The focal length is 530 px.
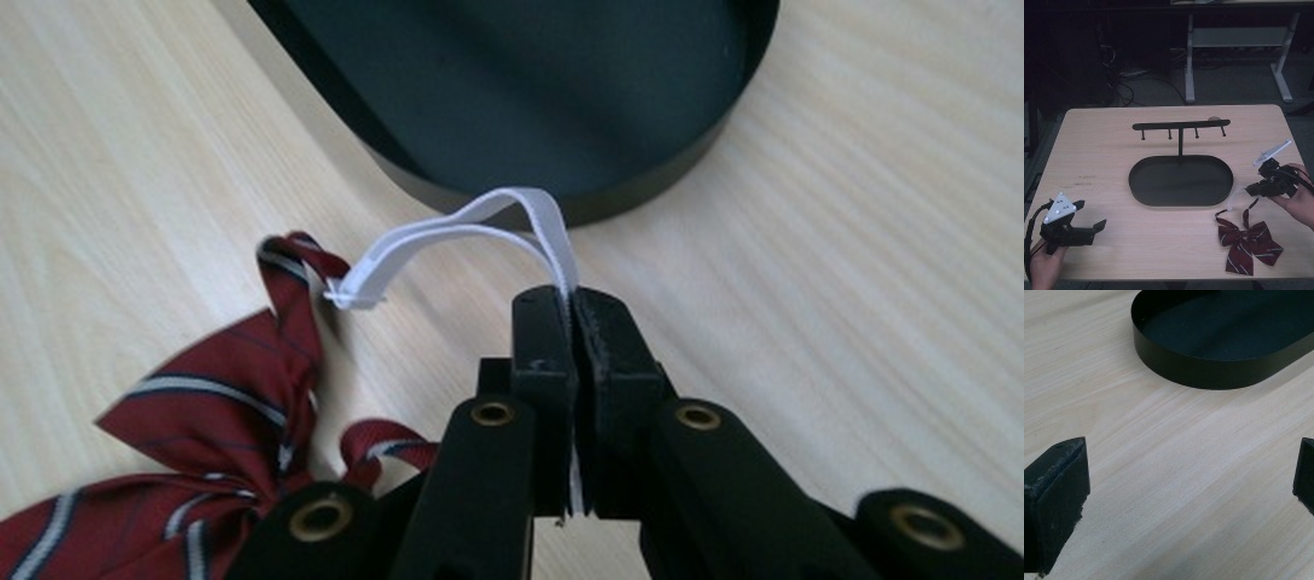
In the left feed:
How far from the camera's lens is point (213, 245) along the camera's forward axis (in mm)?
191

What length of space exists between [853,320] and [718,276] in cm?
4.4

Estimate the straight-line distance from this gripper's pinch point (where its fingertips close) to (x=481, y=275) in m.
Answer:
0.07

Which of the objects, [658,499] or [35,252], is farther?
[35,252]

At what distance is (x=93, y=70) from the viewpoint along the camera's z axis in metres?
0.21

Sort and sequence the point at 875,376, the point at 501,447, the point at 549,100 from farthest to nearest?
1. the point at 549,100
2. the point at 875,376
3. the point at 501,447

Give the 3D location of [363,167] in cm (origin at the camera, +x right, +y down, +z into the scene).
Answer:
(-5.4, -4.5, 19.3)

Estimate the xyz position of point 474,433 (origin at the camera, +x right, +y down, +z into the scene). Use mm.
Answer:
(-5, 18, 67)

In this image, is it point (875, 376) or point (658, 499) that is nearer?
point (658, 499)

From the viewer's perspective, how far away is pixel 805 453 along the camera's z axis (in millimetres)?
158

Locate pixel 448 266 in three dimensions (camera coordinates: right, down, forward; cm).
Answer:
(-2.2, -0.8, 18.1)

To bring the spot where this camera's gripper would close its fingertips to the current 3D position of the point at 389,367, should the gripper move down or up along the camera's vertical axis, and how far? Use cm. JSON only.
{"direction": "down", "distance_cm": 2.0}

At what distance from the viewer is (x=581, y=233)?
181 millimetres

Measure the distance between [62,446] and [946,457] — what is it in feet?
0.93

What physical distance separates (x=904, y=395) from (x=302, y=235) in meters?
0.20

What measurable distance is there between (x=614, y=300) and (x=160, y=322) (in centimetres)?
16.8

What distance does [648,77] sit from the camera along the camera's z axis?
189mm

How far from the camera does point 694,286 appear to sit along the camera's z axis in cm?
17.3

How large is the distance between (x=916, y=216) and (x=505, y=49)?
152mm

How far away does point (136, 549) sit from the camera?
165 millimetres

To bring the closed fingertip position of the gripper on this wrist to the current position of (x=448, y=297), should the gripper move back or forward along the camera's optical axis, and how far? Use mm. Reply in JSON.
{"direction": "forward", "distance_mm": 66}

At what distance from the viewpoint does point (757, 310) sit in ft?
0.56

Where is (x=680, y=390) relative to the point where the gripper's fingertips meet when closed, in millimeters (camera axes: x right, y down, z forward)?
(44, 25, 53)

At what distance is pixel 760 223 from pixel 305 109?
6.72 inches

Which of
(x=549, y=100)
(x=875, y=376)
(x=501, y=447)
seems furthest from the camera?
(x=549, y=100)

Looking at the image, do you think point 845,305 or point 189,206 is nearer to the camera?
point 845,305

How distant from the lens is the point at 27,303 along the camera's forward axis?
0.19 meters
